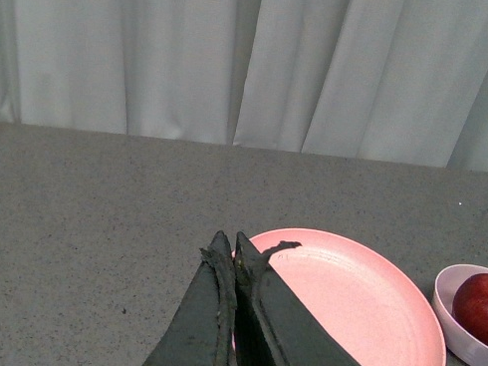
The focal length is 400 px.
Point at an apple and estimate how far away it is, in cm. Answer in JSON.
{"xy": [479, 308], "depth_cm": 37.9}
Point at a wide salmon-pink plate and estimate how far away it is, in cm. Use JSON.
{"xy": [362, 298], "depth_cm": 44.7}
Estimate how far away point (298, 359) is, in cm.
6.2
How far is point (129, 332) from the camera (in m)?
0.399
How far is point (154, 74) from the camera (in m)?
0.686
